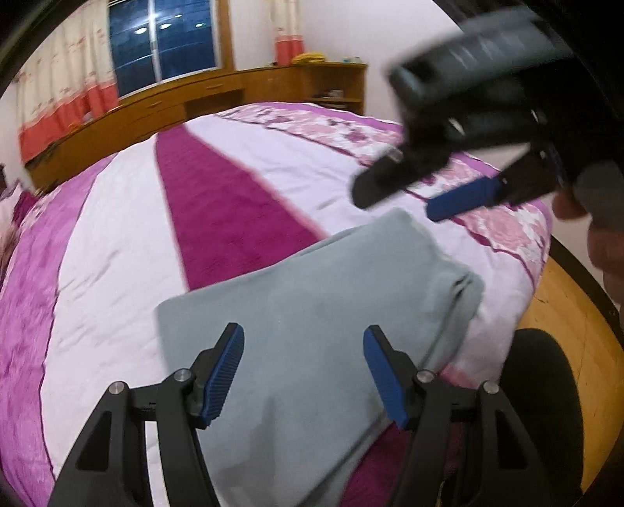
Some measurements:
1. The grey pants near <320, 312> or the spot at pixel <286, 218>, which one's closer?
the grey pants near <320, 312>
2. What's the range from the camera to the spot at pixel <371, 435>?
13.3 cm
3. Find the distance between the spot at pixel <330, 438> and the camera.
13.3 cm
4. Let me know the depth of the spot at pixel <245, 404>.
15.2 cm
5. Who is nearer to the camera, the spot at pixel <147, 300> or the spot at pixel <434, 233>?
the spot at pixel <147, 300>
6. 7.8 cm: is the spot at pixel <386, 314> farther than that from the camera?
yes
